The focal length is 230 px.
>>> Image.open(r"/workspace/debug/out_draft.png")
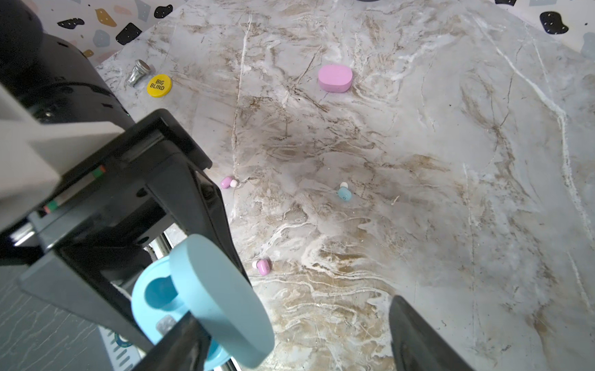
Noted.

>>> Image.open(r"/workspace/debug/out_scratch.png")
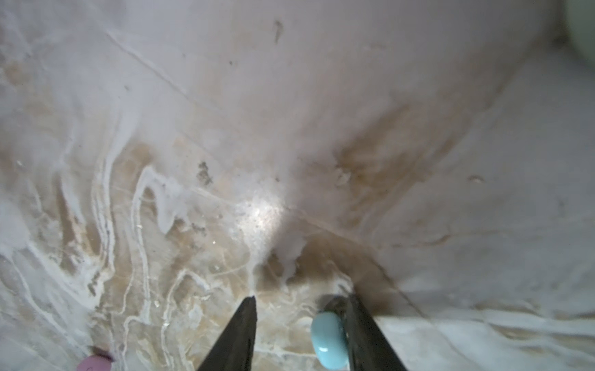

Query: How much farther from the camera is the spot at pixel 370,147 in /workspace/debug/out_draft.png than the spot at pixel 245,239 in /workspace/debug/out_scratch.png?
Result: 28 cm
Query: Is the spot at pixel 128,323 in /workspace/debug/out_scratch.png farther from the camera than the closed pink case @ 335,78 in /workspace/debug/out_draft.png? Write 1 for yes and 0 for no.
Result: 0
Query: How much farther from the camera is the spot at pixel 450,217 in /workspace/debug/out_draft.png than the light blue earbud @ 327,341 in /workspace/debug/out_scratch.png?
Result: 23 cm
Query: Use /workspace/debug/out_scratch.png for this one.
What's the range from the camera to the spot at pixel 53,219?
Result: 12 cm
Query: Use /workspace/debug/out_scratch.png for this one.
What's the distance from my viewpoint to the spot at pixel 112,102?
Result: 8 cm
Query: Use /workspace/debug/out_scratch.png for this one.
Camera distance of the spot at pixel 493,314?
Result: 8 cm
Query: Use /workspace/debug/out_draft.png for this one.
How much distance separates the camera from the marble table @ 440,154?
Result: 35 cm
